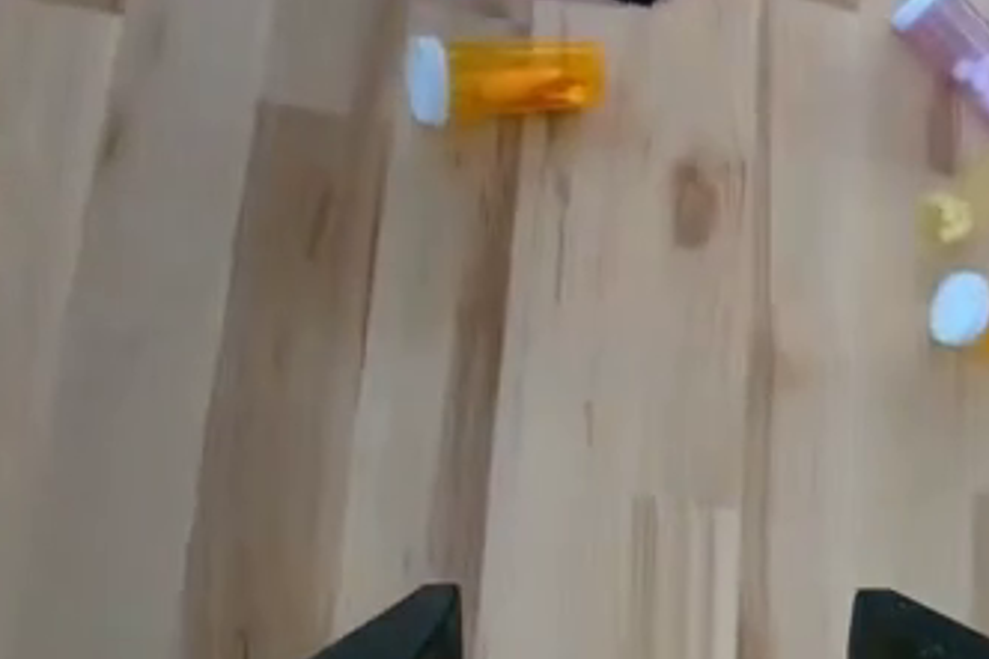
Question: If the yellow bottle at pixel (484, 76)'s image x-coordinate (increasing rightward) were mistakenly reported using the pink bottle at pixel (942, 25)'s, would the value be too large or too small?
Answer: too large

Question: If sunlight bounced off a mirror at the pink bottle at pixel (942, 25) and landed on the yellow bottle at pixel (484, 76), which way in the frame would the reflected light travel, left or right?
Answer: left

